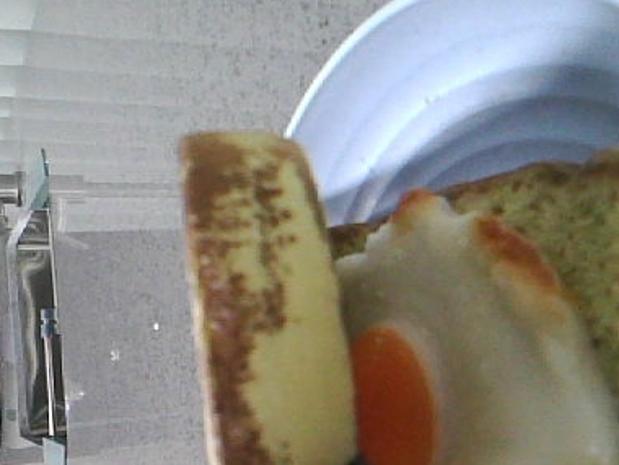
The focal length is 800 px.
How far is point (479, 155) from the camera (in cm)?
20.4
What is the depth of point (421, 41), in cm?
18.0
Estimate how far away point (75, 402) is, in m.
0.817
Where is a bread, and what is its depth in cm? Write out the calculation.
Position in the image: (263, 286)
Edge pixels: (206, 430), (352, 415)
Apparent size = √((352 - 206)² + (430 - 415)²) = 147 px
True size ≈ 1.9 cm
Distance = focal length · true size / apparent size = 800 · 1.9 / 147 = 10.3 cm
